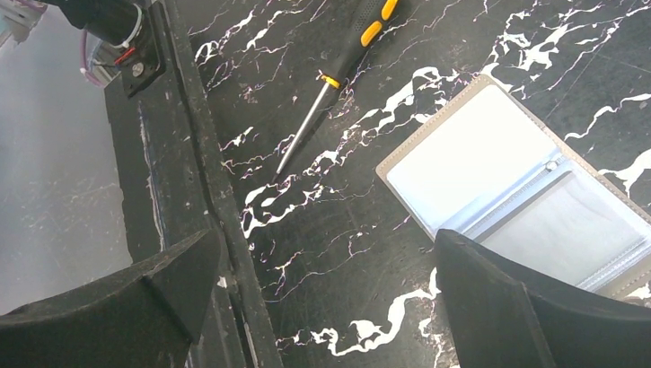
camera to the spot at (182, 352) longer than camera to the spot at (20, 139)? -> No.
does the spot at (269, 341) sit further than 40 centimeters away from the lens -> No.
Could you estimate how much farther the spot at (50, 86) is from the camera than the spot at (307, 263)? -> Approximately 32 centimeters.
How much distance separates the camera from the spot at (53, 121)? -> Approximately 60 centimeters.
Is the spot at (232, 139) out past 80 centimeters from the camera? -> No.
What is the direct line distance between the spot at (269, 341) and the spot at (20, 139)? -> Approximately 60 centimeters.
